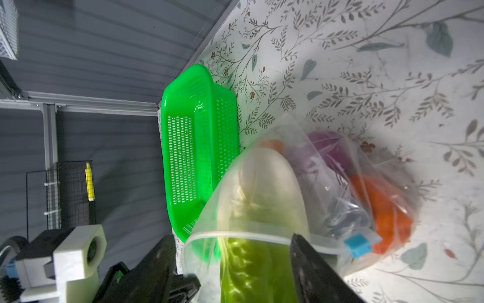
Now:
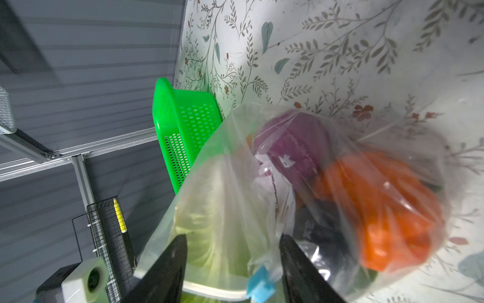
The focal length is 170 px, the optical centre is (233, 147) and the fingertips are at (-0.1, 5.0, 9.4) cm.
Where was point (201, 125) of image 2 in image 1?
[223, 118]
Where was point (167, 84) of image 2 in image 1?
[207, 73]
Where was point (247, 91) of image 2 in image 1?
[274, 103]
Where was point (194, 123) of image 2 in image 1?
[219, 115]
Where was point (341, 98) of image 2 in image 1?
[354, 133]
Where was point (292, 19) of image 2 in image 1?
[333, 67]
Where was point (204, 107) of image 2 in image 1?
[228, 103]
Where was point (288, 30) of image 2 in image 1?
[328, 73]
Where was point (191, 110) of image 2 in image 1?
[219, 103]
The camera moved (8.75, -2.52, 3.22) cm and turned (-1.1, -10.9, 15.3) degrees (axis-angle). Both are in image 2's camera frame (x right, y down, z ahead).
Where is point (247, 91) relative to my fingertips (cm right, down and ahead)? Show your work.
Same point in image 1: (274, 103)
Lens distortion: small
Without the rotation = (274, 103) rotated by (1.1, 10.9, -15.3) degrees = (295, 82)
Disparity in x = 295 - 247 = 48 px
Pixels from centre = 295 - 233 = 62 px
Depth = (focal length * move right - pixels from centre * move ahead) / disparity = (170 * 8.75 - 62 * 3.22) / 48 = (1487.5 - 199.64) / 48 = 1287.86 / 48 = 26.8 cm
Right of the camera ~ 2.3 cm
Down from the camera ~ -8.4 cm
Offset = (right, down, depth) - fingertips = (2.3, -8.4, 26.8) - (-0.1, 5.0, 9.4) = (2.4, -13.4, 17.4) cm
Would the fingertips close on that exact spot? no
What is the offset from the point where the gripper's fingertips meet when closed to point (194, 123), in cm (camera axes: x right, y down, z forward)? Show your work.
Same point in image 1: (219, 115)
Lens distortion: small
Without the rotation = (219, 115) rotated by (1.1, 10.9, -15.3) degrees = (243, 112)
Disparity in x = 243 - 194 = 49 px
Pixels from centre = 243 - 233 = 10 px
Depth = (focal length * move right - pixels from centre * move ahead) / disparity = (170 * 8.75 - 10 * 3.22) / 49 = (1487.5 - 32.2) / 49 = 1455.3 / 49 = 29.7 cm
Right of the camera ~ -6.7 cm
Down from the camera ~ -3.9 cm
Offset = (right, down, depth) - fingertips = (-6.7, -3.9, 29.7) - (-0.1, 5.0, 9.4) = (-6.6, -8.9, 20.3) cm
Would the fingertips close on that exact spot? no
